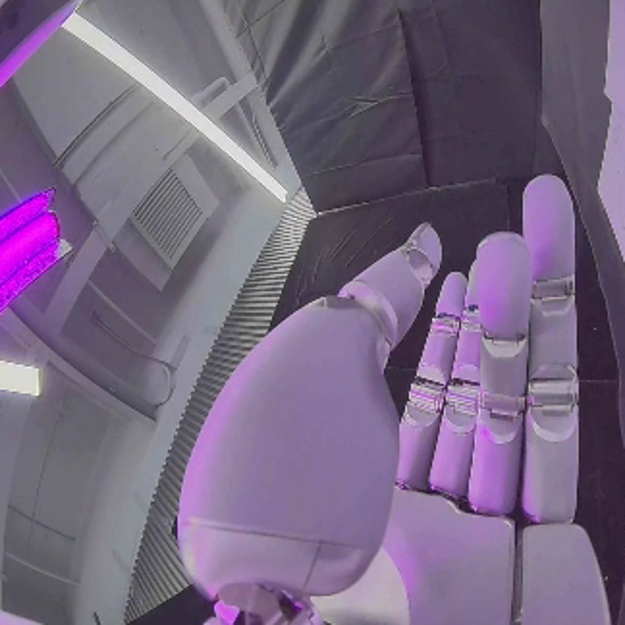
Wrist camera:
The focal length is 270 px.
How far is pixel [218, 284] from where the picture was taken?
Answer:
1.96 meters
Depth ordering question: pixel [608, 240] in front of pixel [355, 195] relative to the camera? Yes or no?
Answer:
Yes
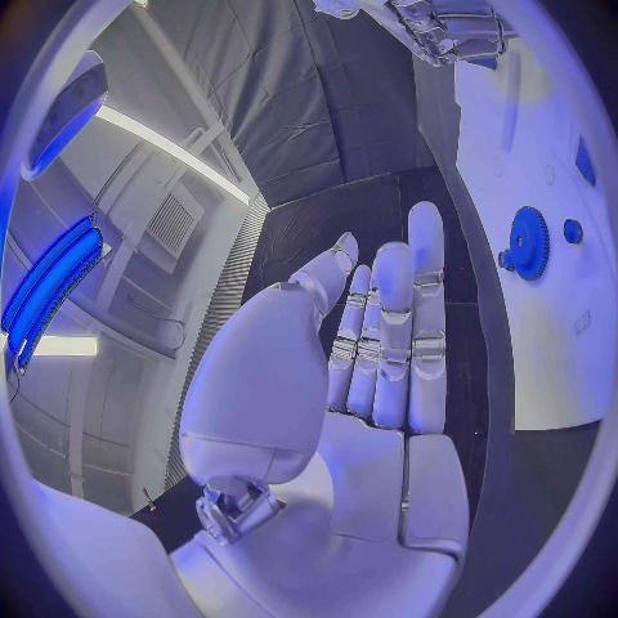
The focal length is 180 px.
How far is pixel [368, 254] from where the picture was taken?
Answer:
0.90 meters
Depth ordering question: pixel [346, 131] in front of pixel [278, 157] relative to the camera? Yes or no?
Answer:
Yes
